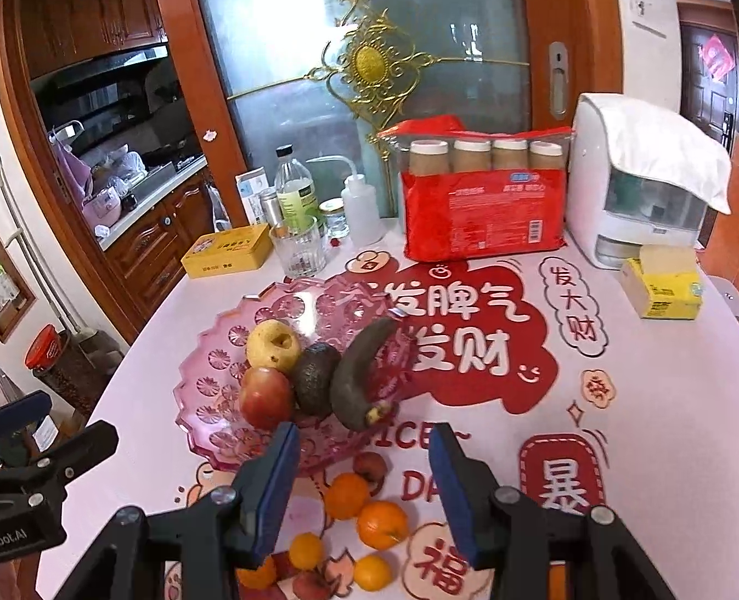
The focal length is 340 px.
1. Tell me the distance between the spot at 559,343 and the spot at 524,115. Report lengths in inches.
Approx. 17.4 in
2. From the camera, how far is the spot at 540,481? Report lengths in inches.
Approx. 10.3 in
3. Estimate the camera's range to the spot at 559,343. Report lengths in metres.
Approx. 0.386 m
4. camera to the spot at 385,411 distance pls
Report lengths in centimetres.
Approx. 27.0 cm
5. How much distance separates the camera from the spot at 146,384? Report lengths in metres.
Approx. 0.433 m
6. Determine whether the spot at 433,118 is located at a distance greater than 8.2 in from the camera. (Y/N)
Y
